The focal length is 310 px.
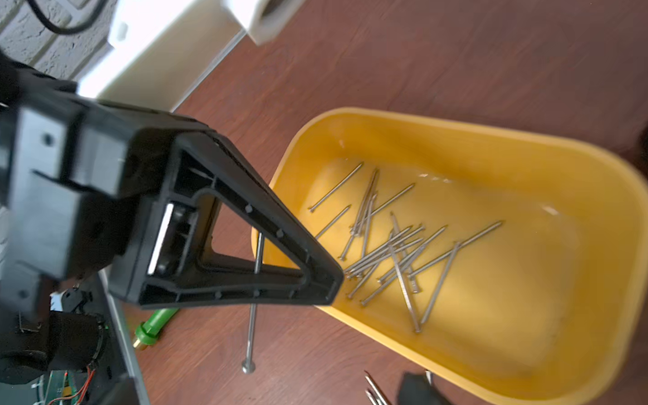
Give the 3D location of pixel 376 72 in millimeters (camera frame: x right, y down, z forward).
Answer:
(55, -139, 378)

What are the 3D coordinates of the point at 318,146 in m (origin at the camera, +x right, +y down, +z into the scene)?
(-0.009, -0.054, 0.326)

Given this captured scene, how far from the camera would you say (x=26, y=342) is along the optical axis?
26.0 centimetres

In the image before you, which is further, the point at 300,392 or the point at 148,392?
the point at 148,392

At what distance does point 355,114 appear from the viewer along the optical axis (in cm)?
28.8

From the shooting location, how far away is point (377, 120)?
0.283 m

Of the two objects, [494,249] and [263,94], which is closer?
[494,249]

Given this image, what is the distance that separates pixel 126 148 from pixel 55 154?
2.1 cm

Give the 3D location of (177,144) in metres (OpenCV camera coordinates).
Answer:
(-0.050, -0.019, 0.098)

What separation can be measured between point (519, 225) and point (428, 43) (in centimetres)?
20.8

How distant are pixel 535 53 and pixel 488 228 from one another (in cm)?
16.8

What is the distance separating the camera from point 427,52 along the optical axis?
1.203 feet

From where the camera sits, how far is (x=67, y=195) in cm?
8.1

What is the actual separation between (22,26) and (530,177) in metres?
0.616

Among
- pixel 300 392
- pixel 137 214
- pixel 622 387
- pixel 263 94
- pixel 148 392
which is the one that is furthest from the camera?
pixel 263 94

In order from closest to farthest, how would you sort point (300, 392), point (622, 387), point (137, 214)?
point (137, 214) < point (622, 387) < point (300, 392)

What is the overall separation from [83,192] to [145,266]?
0.108 ft

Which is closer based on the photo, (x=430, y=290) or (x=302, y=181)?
(x=430, y=290)

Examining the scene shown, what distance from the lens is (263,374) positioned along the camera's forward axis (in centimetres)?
28.5

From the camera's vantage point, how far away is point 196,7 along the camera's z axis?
0.340ft

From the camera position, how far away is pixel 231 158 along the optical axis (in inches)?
4.51

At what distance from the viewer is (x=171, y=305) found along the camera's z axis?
0.113m

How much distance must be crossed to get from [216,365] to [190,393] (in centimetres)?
4.2
